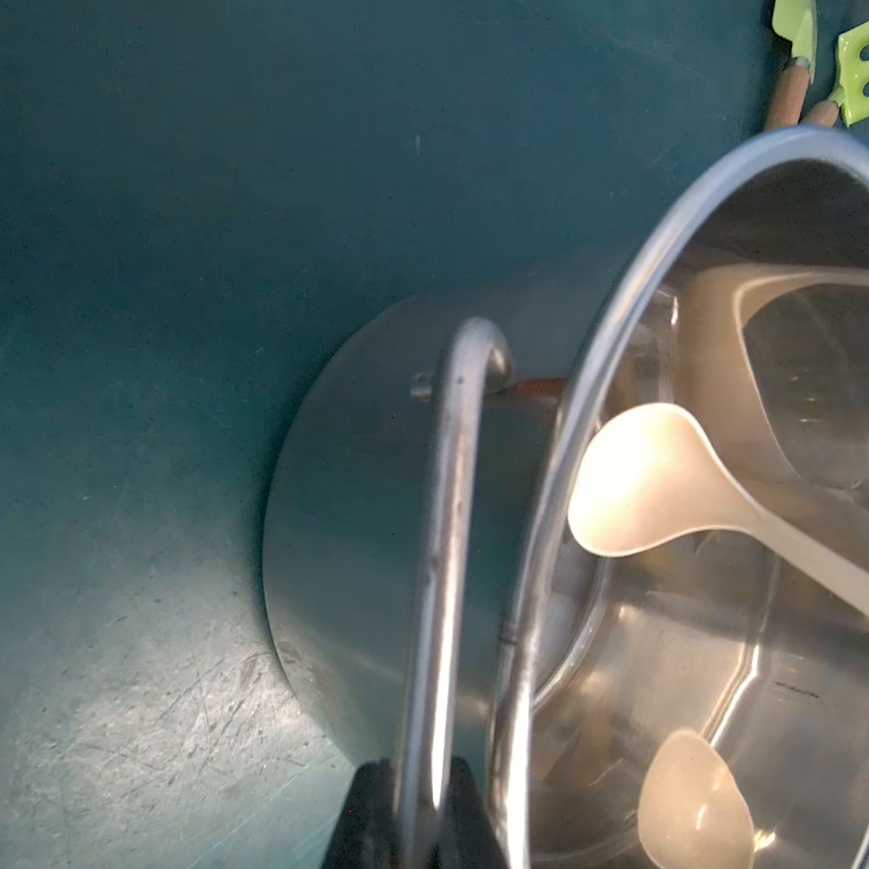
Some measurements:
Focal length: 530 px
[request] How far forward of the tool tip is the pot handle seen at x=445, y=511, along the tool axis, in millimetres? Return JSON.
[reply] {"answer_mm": 8}
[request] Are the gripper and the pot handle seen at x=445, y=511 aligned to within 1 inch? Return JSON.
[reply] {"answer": false}
